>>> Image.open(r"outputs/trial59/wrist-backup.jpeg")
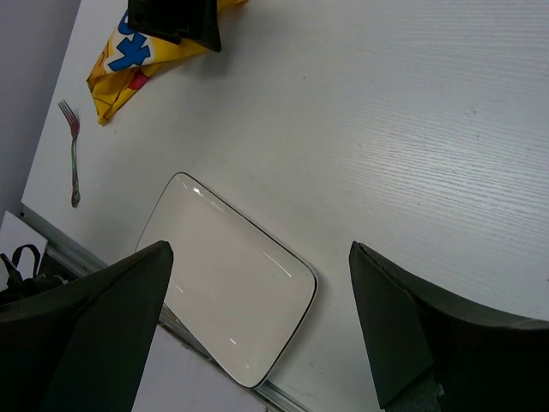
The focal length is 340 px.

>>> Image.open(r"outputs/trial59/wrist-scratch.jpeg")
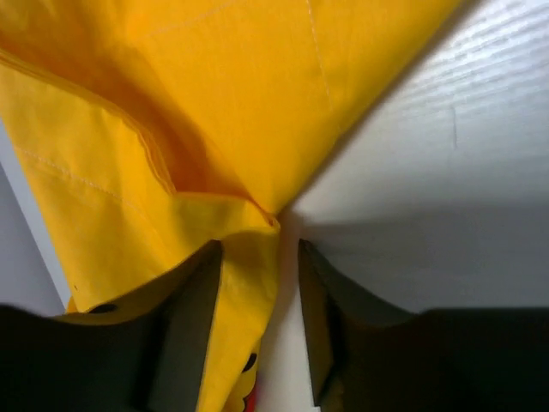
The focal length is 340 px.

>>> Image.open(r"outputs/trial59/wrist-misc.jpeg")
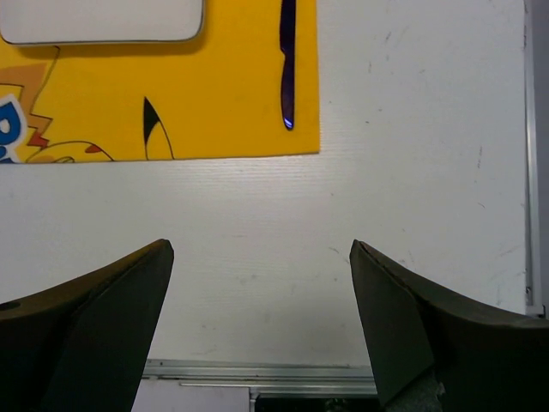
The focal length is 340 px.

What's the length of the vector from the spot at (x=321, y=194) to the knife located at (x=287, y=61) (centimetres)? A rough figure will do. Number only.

17

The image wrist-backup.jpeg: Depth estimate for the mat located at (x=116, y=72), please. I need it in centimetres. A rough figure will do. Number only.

52

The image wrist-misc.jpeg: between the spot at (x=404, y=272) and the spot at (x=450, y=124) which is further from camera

spot at (x=450, y=124)

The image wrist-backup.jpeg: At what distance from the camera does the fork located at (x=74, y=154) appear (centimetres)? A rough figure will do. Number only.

63

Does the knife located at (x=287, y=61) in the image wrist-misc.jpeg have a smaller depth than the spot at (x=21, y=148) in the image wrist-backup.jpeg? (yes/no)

yes

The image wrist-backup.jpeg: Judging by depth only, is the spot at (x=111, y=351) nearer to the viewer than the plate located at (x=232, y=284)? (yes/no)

yes

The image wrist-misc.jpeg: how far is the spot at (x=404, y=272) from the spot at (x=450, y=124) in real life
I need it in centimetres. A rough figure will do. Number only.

37

